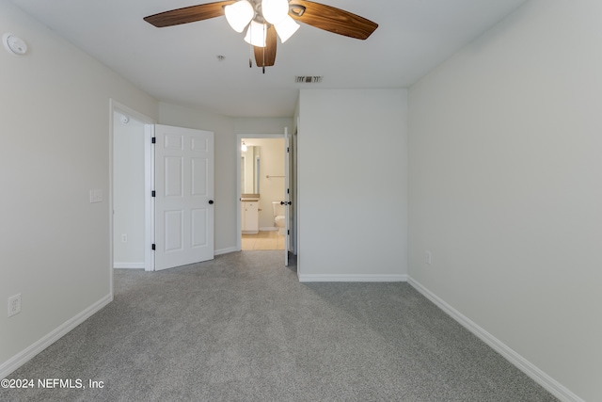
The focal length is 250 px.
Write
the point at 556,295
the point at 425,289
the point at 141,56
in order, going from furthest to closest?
the point at 425,289
the point at 141,56
the point at 556,295

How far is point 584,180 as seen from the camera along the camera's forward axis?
1317mm

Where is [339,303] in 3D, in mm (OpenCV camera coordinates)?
(382, 1027, 2555)

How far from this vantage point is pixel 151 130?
343 cm

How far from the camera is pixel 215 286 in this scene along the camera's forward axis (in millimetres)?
2982

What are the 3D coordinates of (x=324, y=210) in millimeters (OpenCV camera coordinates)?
(292, 115, 3105)

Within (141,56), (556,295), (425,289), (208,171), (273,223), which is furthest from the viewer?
(273,223)

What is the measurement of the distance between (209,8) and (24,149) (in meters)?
1.59

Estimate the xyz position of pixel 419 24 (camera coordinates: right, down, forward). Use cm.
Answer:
(86, -127, 185)

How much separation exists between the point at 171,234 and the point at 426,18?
3713 millimetres

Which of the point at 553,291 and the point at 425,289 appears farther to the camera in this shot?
the point at 425,289

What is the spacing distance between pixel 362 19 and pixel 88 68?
7.93ft

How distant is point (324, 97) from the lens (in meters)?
3.05

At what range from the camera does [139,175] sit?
3500 millimetres

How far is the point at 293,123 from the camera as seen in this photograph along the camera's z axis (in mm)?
4359

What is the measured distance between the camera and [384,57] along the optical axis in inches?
91.4

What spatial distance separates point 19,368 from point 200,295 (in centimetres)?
133

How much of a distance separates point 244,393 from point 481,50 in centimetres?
285

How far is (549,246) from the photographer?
149 centimetres

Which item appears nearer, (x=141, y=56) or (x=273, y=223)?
(x=141, y=56)

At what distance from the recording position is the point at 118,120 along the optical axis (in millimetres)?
3439

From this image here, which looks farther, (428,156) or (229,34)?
(428,156)

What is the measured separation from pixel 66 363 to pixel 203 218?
2.43 meters
